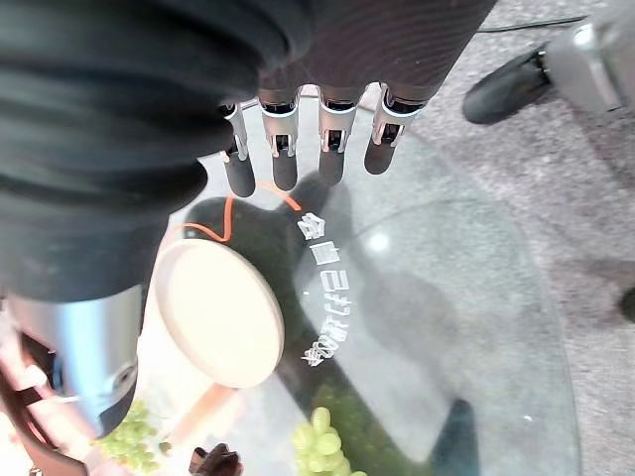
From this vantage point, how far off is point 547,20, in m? 0.459 meters
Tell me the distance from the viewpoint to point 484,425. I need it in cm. 71.9 centimeters
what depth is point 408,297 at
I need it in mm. 691 millimeters
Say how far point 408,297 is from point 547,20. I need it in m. 0.518 meters
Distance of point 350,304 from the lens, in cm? 32.8 centimeters
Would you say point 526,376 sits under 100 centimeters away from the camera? Yes
